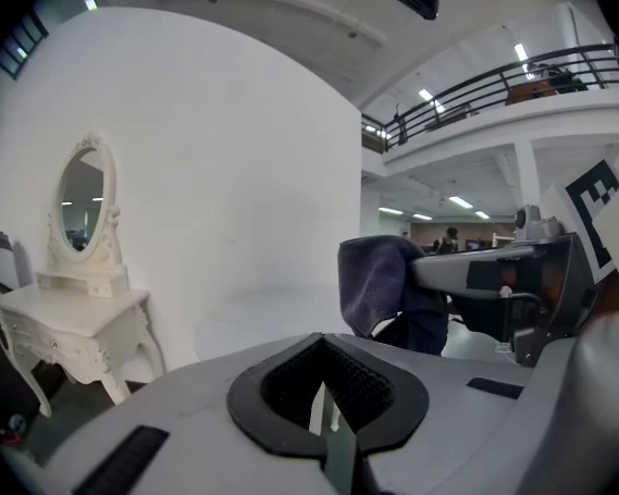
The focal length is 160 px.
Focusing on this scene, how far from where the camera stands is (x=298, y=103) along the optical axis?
85.1cm

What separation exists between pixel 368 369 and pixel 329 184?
1022 millimetres

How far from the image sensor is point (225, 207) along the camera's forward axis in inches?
30.54

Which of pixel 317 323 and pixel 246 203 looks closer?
pixel 317 323

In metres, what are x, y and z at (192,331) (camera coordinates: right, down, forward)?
(-0.646, 0.449, 0.737)

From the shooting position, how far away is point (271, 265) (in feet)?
2.899

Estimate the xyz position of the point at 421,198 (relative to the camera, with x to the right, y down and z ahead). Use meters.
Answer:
(3.258, -1.467, 4.142)

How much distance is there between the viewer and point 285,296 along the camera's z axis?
799mm

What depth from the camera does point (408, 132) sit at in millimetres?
2644

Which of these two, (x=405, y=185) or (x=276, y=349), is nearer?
(x=276, y=349)

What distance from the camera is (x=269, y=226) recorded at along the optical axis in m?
0.865

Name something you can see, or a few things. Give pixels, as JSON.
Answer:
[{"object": "cloth", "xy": [378, 285]}]

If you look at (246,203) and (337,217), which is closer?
(246,203)

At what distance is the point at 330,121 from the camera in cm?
94.1

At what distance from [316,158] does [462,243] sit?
6.257 m

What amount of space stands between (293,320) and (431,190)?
15.848 feet

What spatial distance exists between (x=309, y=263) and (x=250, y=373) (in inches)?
35.79

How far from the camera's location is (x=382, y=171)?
2.975 meters
